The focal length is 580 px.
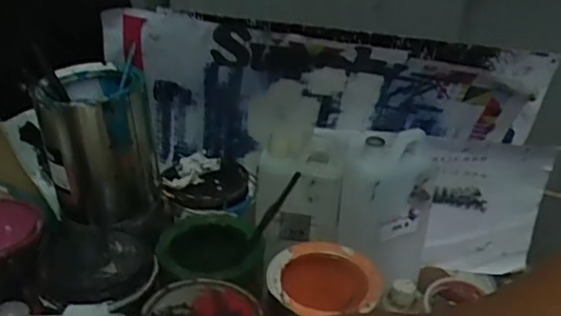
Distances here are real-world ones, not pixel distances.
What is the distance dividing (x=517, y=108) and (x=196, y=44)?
35.9 centimetres

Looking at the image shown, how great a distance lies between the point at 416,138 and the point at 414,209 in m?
0.083

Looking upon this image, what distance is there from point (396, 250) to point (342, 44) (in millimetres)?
257

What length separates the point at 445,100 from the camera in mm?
652

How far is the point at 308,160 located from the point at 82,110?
24.5cm

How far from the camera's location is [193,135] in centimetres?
71.8

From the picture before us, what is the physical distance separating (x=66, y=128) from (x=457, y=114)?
0.423m

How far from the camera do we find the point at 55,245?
1.913 feet

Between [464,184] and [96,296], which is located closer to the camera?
[96,296]

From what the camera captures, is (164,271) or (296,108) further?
(296,108)

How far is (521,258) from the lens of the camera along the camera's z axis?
2.537ft

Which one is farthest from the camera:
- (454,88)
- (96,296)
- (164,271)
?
(454,88)

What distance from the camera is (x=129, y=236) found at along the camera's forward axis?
58.3cm

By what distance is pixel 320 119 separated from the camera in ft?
2.275

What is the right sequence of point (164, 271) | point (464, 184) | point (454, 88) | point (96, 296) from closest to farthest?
point (96, 296) → point (164, 271) → point (454, 88) → point (464, 184)

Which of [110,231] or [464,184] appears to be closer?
[110,231]

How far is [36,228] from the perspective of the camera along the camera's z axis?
60.5cm

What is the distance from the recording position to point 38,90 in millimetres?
569

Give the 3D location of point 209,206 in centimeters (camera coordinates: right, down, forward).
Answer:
(-8.0, 5.4, 66.1)

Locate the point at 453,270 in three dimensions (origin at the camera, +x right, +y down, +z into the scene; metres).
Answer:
(0.235, 0.153, 0.793)

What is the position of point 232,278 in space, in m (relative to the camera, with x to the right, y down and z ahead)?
(-0.047, 0.117, 0.566)

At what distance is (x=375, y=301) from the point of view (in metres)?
0.537

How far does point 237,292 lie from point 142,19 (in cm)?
29.2
